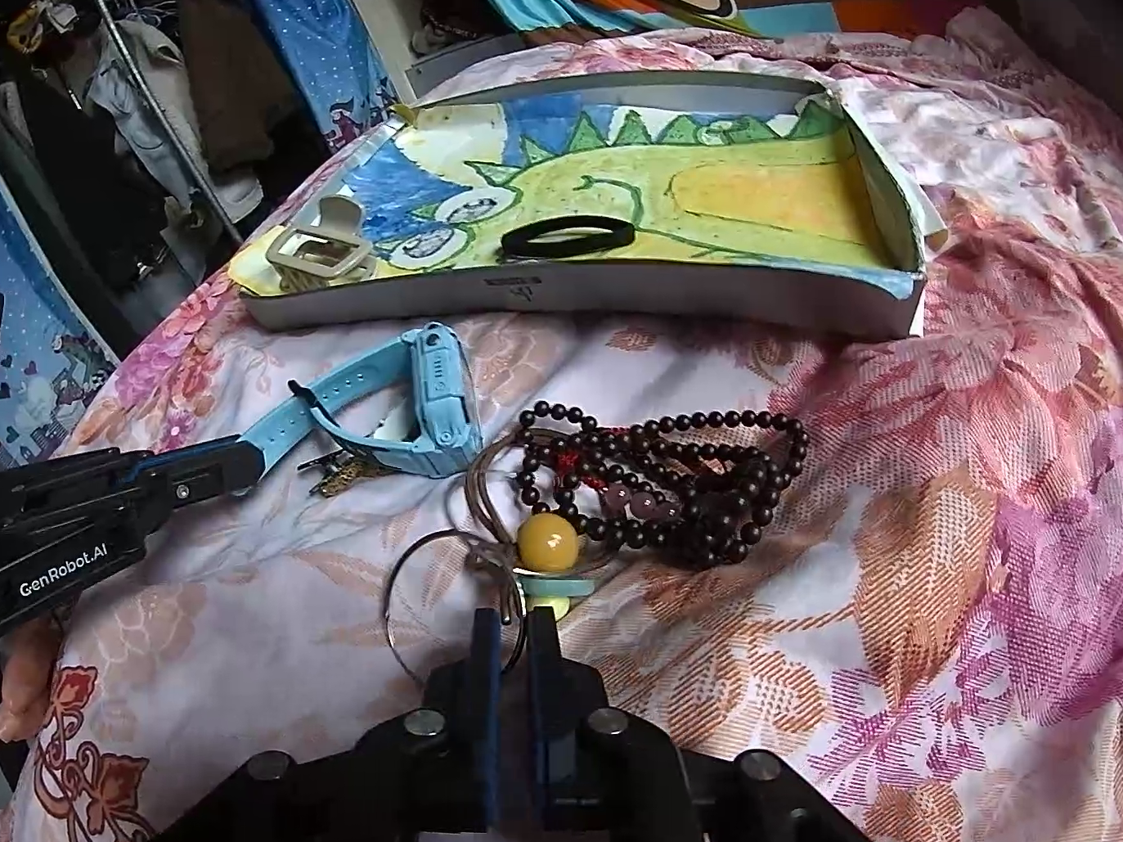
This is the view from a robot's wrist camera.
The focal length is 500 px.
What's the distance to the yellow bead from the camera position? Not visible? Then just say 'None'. Roughly 5 inches from the viewpoint.
